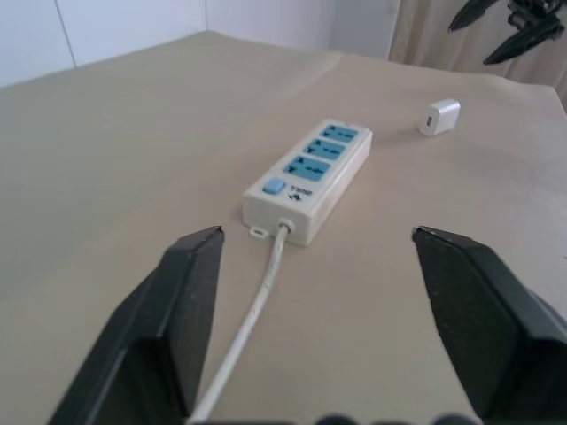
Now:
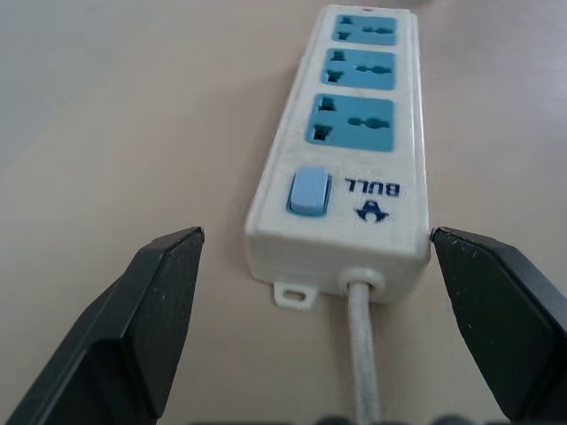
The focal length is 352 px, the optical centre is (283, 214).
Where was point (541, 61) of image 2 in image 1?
[447, 171]
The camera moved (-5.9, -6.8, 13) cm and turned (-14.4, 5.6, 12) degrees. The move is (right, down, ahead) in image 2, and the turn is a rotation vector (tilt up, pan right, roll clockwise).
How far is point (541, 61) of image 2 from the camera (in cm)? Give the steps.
Match in image 1: (447, 171)
Lens distortion: small
Without the rotation = (447, 171) rotated by (14.4, -5.6, -12) degrees = (395, 49)
Shift in x = 395 - 541 = -146 px
Pixels from centre = 395 - 283 = 112 px
Depth = (focal length * move right - pixels from centre * move ahead) / shift = (352 * (-5.9) - 112 * 13) / (-146) = (-2076.8 - 1456) / (-146) = -3532.8 / (-146) = 24.2 cm
